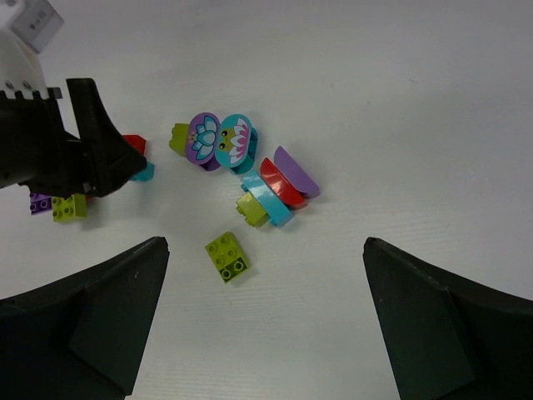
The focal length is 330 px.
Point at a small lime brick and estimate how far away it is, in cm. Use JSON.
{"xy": [225, 250], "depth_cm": 35.5}
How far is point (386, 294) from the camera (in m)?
0.120
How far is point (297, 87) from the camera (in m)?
0.394
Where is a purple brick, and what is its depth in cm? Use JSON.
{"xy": [42, 202], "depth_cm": 39.6}
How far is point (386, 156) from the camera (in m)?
0.355
